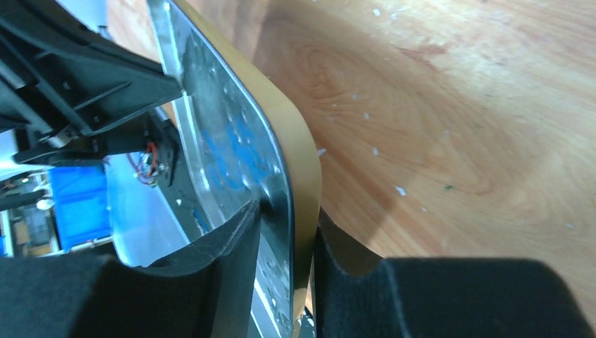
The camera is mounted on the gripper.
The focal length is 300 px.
Is the spot at pixel (472, 187) farther from the camera than the spot at pixel (163, 106)?
(A) No
(B) Yes
A
Is the spot at pixel (552, 228) farther from the camera than the spot at pixel (194, 37)?
(A) No
(B) Yes
A
Is the spot at pixel (95, 189) farther from the camera than the spot at pixel (140, 77)?
(A) No
(B) Yes
B
How far away from the viewer does the spot at pixel (318, 103) sit?
(A) 0.201 meters
(B) 0.121 meters
A
